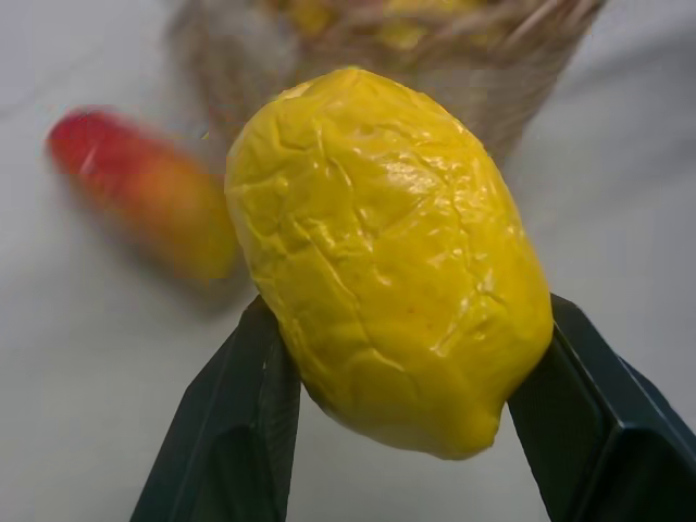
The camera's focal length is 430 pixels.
- depth to point column 417, row 258: 6 centimetres
- distance camera to the lemon @ column 392, row 255: 6 centimetres
- measured depth of point column 266, row 337: 7 centimetres
